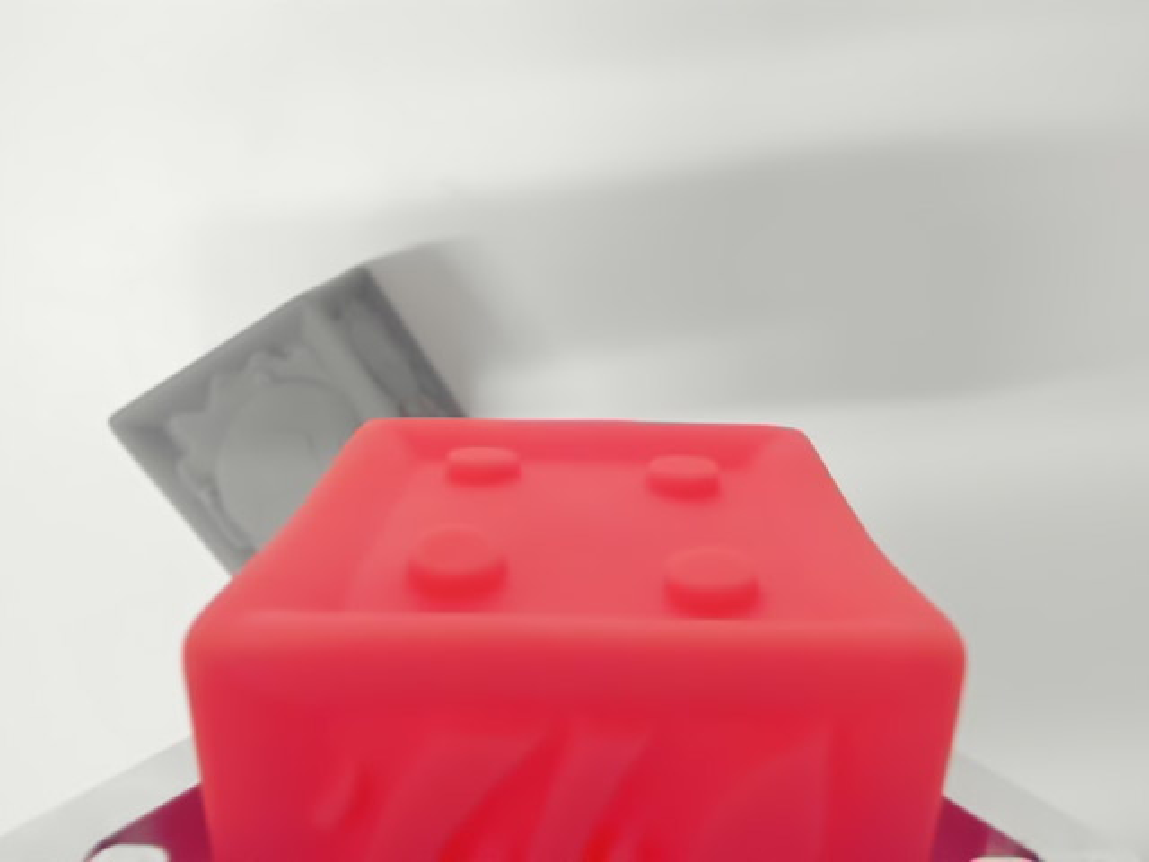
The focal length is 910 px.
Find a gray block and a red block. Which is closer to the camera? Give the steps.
Gray block: pixel (237, 435), depth ≈ 20.5 cm
Red block: pixel (525, 642), depth ≈ 6.6 cm
Depths: 6.6 < 20.5
Closer: red block
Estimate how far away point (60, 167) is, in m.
0.238
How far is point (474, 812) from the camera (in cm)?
7.0
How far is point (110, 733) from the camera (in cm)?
28.9
